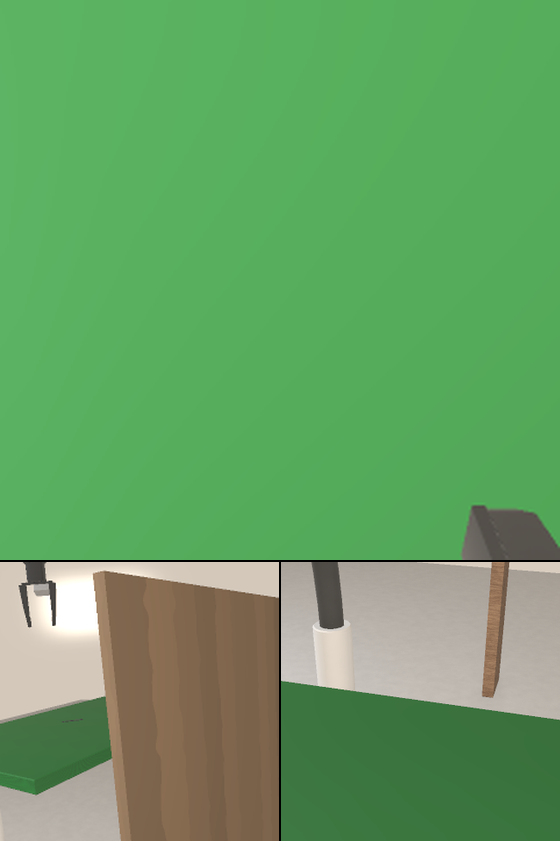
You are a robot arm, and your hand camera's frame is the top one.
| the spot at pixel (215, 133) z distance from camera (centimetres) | 44 |
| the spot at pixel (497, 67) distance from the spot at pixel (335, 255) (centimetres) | 10 |
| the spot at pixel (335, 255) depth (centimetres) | 47 |
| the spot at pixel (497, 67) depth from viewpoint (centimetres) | 43 |
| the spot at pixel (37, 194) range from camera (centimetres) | 44 |
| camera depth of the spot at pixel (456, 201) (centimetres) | 46 |
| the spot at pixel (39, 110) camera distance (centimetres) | 42 |
